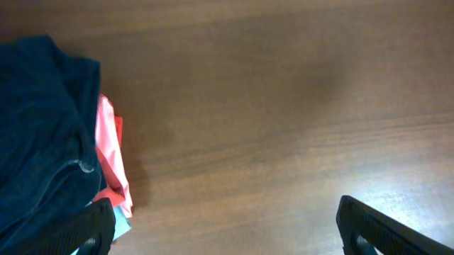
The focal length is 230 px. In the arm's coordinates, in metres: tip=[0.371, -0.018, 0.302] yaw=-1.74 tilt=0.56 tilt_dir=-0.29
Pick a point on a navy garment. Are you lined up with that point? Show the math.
Navy garment: pixel (51, 176)
Going straight down, the gripper lands at: (213, 163)
Error right in the image ≈ -0.159 m
Error up in the image ≈ -0.003 m
Image right, in the arm's axes = (cos(yaw), sin(yaw)) = (cos(-1.74), sin(-1.74)) = (-0.168, -0.986)
Image up, in the arm's axes = (-sin(yaw), cos(yaw)) = (0.986, -0.168)
Move = error right * image right + error up * image up = -0.159 * (-0.168, -0.986) + (-0.003) * (0.986, -0.168) = (0.024, 0.157) m
Target = tip + move = (0.371, -0.018) + (0.024, 0.157) = (0.395, 0.139) m
Length of the move = sqrt(0.024^2 + 0.157^2) = 0.159 m
Lined up (within 0.02 m)? 0.159 >= 0.02, so no
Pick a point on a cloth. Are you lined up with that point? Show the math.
Cloth: pixel (109, 124)
Going straight down, the gripper lands at: (213, 163)
Error right in the image ≈ -0.169 m
Error up in the image ≈ 0.062 m
Image right, in the arm's axes = (cos(yaw), sin(yaw)) = (cos(-1.74), sin(-1.74)) = (-0.168, -0.986)
Image up, in the arm's axes = (-sin(yaw), cos(yaw)) = (0.986, -0.168)
Move = error right * image right + error up * image up = -0.169 * (-0.168, -0.986) + 0.062 * (0.986, -0.168) = (0.090, 0.156) m
Target = tip + move = (0.371, -0.018) + (0.090, 0.156) = (0.461, 0.138) m
Length of the move = sqrt(0.090^2 + 0.156^2) = 0.180 m
Lined up (within 0.02 m)? 0.180 >= 0.02, so no
